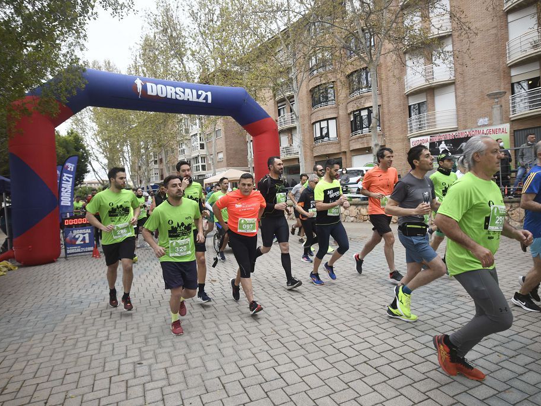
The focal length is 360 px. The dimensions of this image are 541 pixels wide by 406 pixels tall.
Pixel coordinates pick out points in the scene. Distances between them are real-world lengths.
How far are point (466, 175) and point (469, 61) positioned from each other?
25561 millimetres

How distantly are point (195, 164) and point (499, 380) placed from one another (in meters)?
59.1

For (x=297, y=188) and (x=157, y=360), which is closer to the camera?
(x=157, y=360)

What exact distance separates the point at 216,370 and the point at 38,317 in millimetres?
3465

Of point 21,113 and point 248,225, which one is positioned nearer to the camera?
point 248,225

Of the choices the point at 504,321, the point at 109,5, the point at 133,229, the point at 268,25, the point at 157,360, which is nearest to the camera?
the point at 504,321

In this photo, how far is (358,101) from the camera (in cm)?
2932

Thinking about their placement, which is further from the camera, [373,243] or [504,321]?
[373,243]

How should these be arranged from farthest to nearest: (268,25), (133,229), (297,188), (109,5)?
(268,25) > (297,188) > (109,5) > (133,229)

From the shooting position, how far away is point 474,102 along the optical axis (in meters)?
23.7

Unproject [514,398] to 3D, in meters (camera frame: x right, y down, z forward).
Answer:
(1.79, 1.43, 2.62)

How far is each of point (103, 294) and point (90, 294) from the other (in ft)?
0.94

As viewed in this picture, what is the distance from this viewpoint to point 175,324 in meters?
4.23

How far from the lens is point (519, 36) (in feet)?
68.9

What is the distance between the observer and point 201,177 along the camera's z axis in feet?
174

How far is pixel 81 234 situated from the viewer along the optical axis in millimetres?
10614

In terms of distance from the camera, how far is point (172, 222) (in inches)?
169

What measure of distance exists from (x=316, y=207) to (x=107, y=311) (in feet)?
11.8

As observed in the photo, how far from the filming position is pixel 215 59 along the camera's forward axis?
20.5 meters

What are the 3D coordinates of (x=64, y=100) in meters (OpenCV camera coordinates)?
(-4.60, -2.29, 7.99)

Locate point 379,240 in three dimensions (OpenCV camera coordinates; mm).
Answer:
(1861, 646, 6108)

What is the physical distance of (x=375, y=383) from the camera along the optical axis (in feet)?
9.64

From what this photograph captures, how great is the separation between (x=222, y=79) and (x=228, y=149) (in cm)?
2831
